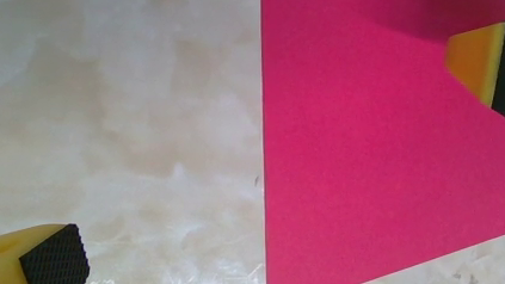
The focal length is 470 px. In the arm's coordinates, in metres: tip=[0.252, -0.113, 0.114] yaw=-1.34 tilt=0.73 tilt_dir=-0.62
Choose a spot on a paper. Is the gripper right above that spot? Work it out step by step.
Paper: at (393, 172)
Where the gripper would land: (162, 168)
Error right in the image ~ 0.117 m
Error up in the image ~ -0.012 m
Image right, in the arm's axes = (cos(yaw), sin(yaw)) = (cos(-1.34), sin(-1.34)) = (0.229, -0.973)
Image up, in the arm's axes = (-sin(yaw), cos(yaw)) = (0.973, 0.229)
Move = error right * image right + error up * image up = 0.117 * (0.229, -0.973) + (-0.012) * (0.973, 0.229) = (0.015, -0.117) m
New position = tip + move = (0.252, -0.113) + (0.015, -0.117) = (0.267, -0.230) m
Distance to move = sqrt(0.015**2 + (-0.117)**2) = 0.118 m
Lined up (within 0.02 m)? 0.118 >= 0.02, so no
